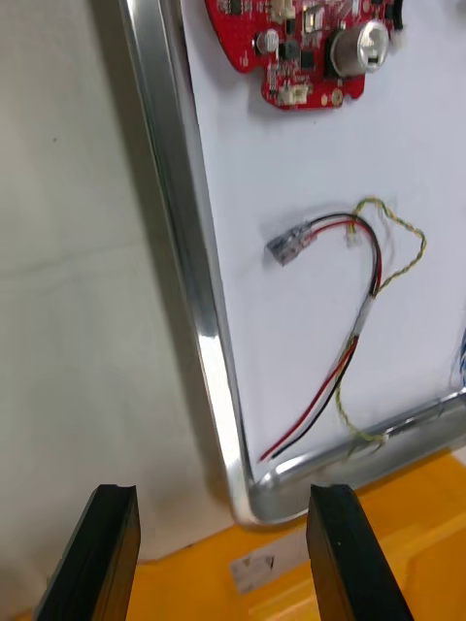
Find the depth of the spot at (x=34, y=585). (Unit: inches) about 8.8 inches
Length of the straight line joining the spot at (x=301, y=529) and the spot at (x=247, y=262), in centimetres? about 19.4 centimetres
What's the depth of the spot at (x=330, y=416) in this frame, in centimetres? about 26.0 centimetres
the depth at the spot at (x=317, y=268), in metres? about 0.203 metres
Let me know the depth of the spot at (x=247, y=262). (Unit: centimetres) about 18.7 centimetres
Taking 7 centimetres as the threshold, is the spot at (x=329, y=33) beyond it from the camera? yes
